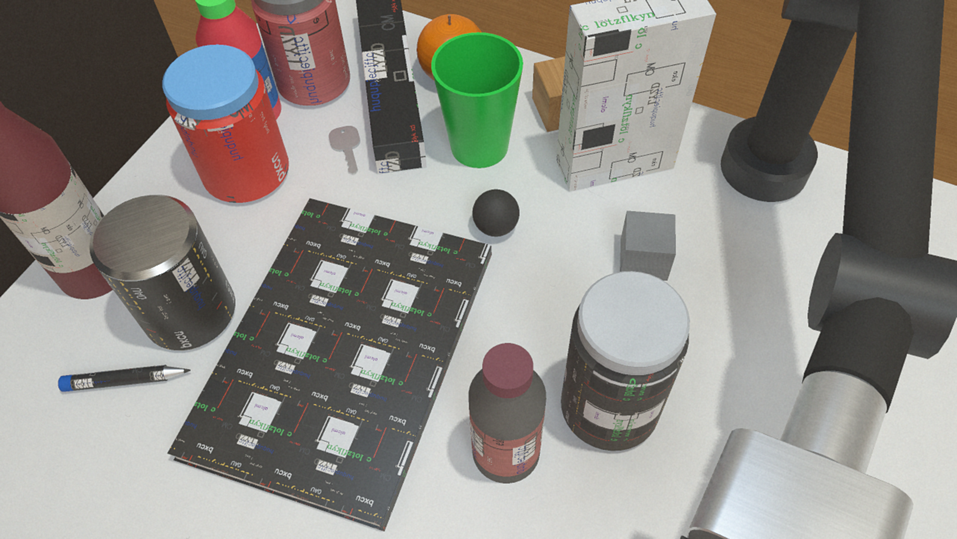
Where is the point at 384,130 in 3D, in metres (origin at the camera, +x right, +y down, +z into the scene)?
(-0.082, -0.121, 0.718)

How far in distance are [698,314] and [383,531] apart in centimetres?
29.4

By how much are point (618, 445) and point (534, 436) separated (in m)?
0.082

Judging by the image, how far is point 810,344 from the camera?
63.5 centimetres

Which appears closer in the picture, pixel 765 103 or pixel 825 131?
pixel 765 103

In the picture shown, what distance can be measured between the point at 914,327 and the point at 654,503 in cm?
21.7

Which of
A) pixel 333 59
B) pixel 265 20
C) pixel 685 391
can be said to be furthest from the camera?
pixel 333 59

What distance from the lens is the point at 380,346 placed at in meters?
0.626

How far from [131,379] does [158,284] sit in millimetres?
101

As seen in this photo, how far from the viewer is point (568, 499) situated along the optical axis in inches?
22.55

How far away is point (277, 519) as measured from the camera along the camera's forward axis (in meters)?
0.569

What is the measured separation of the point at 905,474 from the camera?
0.578m

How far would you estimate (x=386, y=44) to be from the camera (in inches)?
30.65

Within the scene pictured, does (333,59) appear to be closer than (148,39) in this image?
Yes

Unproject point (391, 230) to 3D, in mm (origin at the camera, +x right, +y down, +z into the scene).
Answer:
(-73, -33, 686)

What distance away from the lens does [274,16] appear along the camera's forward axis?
698 mm

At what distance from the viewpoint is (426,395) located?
1.977ft
